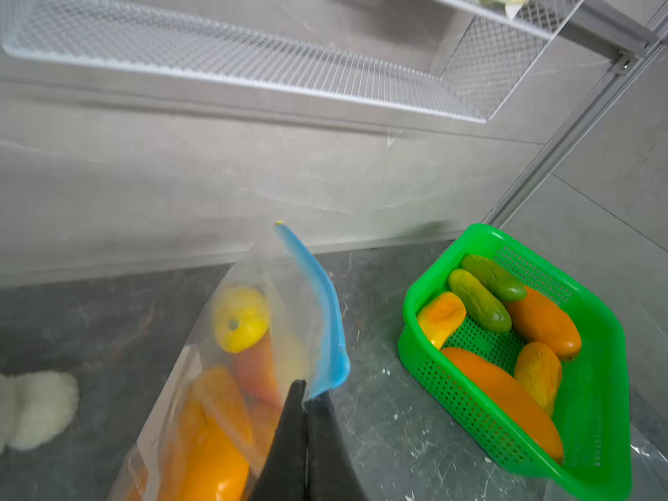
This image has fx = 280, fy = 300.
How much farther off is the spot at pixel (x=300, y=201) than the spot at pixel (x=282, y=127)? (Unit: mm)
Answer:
approx. 101 millimeters
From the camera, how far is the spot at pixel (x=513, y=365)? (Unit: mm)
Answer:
approx. 496 millimeters
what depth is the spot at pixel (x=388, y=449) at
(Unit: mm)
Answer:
approx. 347 millimeters
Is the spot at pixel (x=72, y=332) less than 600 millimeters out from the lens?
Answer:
yes
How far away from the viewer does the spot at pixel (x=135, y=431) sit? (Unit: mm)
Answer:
approx. 270 millimeters
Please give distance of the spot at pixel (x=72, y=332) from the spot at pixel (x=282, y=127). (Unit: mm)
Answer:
approx. 345 millimeters
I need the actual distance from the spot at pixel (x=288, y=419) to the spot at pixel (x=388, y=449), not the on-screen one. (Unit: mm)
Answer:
approx. 333 millimeters
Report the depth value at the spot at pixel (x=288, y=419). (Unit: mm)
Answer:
approx. 76 millimeters
